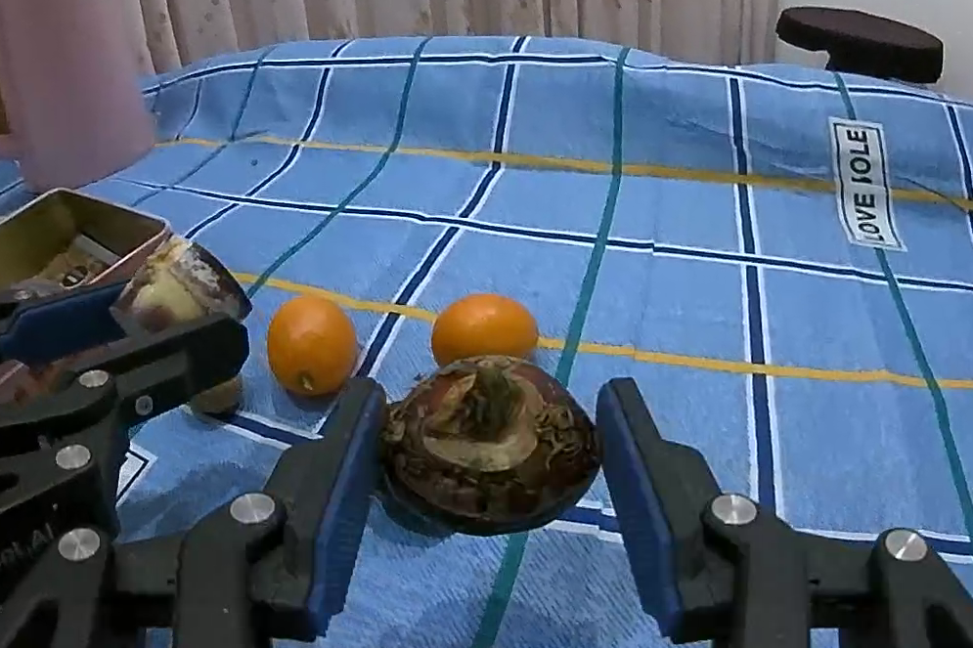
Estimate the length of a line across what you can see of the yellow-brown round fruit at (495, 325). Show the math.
Physical size ≈ 3.8 cm
Endpoints: (432, 332), (535, 322)
Size in the image = sqrt((535 - 432)^2 + (332 - 322)^2) = 103 px
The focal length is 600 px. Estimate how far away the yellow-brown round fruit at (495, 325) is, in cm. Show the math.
Distance = focal length * physical size / size in the image = 600 * 3.8 / 103 = 22.1 cm
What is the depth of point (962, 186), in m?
0.283
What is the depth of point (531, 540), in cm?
16.3
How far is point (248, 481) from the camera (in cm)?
18.4
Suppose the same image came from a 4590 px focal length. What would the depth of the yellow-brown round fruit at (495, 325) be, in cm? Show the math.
Distance = focal length * physical size / size in the image = 4590 * 3.8 / 103 = 169.3 cm
